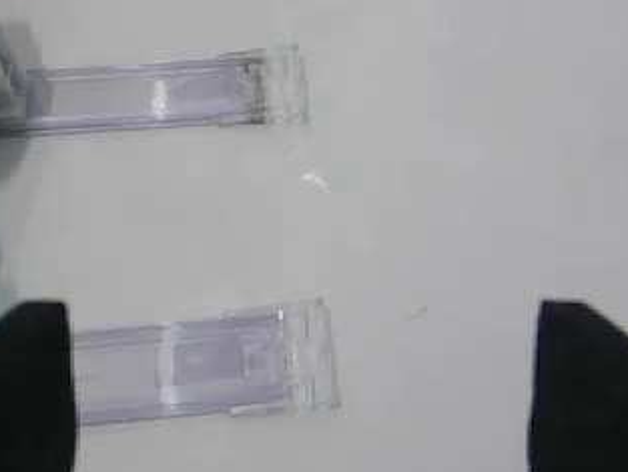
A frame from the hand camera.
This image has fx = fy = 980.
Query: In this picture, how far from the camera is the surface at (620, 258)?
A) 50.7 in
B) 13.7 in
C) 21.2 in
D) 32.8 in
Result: B
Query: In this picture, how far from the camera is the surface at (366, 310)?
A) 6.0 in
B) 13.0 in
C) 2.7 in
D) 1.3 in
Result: B
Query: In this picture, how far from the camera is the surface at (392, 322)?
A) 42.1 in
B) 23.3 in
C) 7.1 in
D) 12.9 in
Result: D
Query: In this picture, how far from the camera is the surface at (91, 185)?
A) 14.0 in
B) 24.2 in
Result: A
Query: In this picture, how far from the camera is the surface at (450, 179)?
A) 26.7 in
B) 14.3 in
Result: B
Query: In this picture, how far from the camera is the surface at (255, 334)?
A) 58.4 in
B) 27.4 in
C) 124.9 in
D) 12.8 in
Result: D
